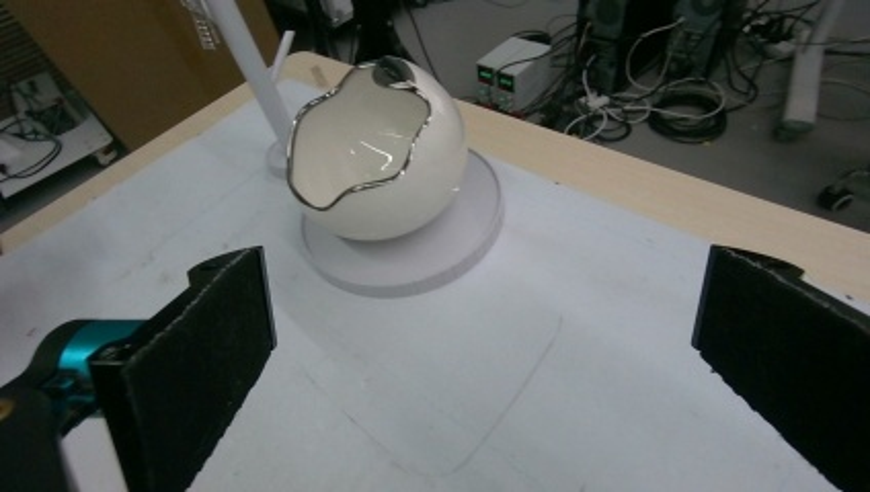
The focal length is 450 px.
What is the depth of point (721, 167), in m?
1.25
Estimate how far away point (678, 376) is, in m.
0.26
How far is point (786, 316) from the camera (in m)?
0.07
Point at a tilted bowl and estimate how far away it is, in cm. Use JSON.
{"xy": [374, 148], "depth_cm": 36.9}
